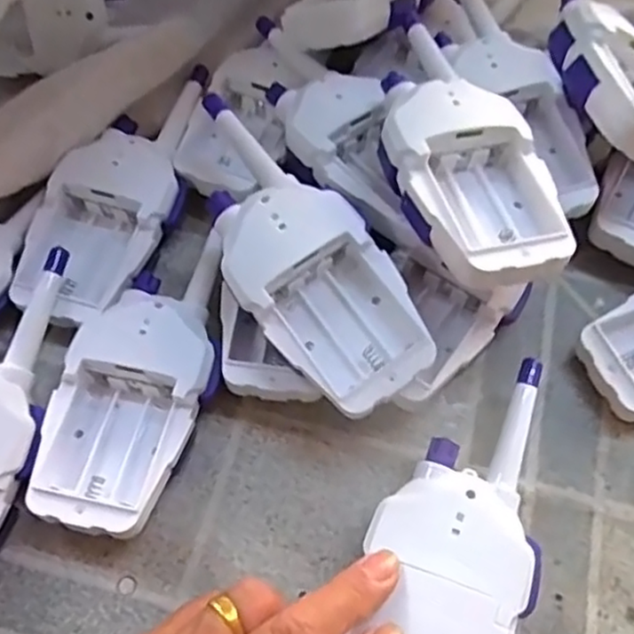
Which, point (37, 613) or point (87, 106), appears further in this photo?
point (87, 106)

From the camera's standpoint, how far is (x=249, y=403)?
1.048ft

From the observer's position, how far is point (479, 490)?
0.27m

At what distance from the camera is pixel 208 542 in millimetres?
291

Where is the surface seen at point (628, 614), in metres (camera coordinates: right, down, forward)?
(0.131, 0.125, 0.281)

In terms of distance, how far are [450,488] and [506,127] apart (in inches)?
6.10

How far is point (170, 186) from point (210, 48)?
0.300 ft

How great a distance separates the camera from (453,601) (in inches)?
9.85

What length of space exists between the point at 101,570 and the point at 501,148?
25.2 centimetres

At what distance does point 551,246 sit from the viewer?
26.7 centimetres

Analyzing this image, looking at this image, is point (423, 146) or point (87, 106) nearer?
point (423, 146)

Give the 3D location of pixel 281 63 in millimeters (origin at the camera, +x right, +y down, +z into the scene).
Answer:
(-19, -139, 367)

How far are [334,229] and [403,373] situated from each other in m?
0.07

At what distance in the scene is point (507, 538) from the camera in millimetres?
261

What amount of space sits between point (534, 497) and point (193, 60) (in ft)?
0.94

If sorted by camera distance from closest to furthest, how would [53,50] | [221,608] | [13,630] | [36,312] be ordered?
[221,608], [13,630], [36,312], [53,50]

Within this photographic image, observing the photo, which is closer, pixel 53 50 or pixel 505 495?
pixel 505 495

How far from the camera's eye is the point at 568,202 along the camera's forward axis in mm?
318

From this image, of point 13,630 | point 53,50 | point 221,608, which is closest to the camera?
point 221,608

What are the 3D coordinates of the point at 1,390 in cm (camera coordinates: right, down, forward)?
(-13.5, 3.1, 28.6)

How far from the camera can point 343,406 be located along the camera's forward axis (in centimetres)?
27.1

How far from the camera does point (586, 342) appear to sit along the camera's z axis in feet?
1.04

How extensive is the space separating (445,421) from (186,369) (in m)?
0.12
